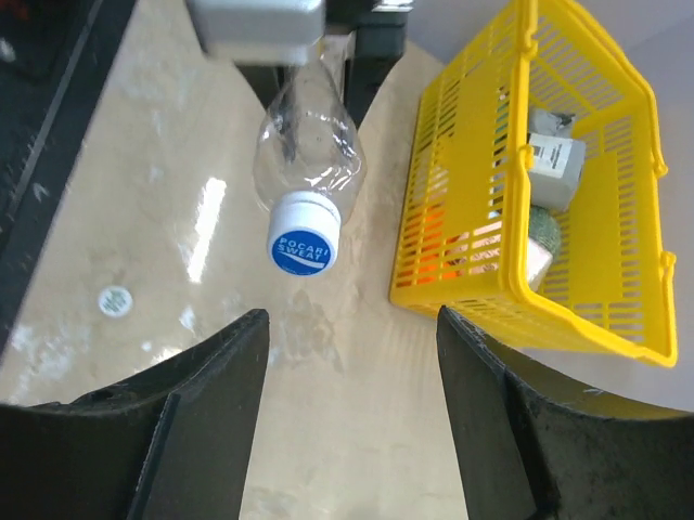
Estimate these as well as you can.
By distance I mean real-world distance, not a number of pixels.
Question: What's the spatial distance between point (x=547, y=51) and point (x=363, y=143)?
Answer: 11.8 in

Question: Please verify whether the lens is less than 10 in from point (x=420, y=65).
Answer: nope

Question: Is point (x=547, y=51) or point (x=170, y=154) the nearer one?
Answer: point (x=170, y=154)

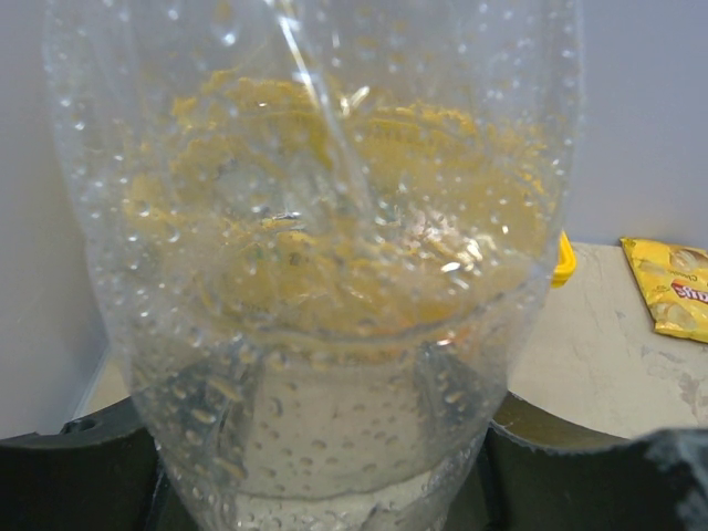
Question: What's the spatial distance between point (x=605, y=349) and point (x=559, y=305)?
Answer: 3.7 in

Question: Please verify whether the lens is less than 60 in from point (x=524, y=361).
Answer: yep

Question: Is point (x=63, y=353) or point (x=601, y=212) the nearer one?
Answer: point (x=63, y=353)

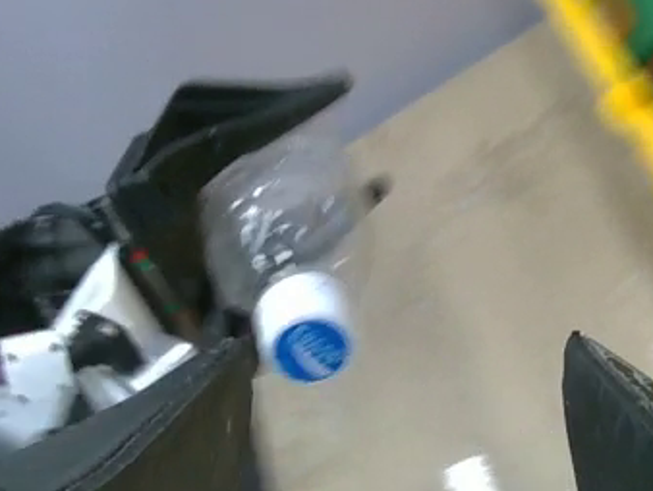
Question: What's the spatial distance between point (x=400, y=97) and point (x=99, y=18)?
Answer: 12.3 in

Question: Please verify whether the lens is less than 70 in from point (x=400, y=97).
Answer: yep

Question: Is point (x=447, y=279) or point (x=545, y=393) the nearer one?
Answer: point (x=545, y=393)

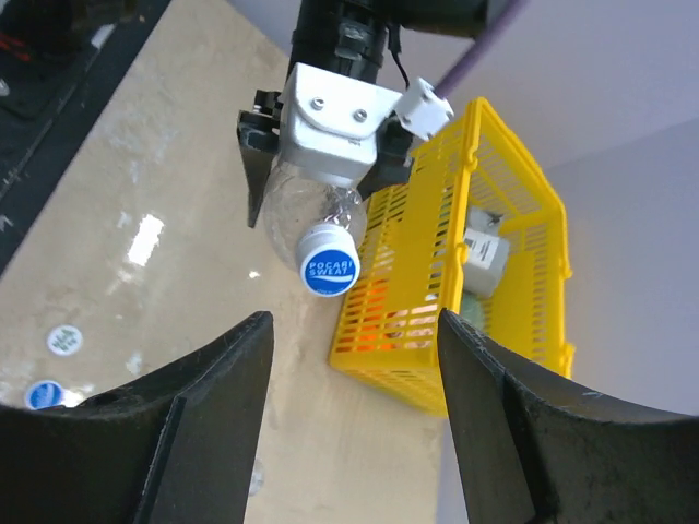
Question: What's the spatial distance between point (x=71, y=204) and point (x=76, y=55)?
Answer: 6.9 in

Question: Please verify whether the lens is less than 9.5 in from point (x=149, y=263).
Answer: nope

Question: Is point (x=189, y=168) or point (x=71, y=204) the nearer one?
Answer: point (x=71, y=204)

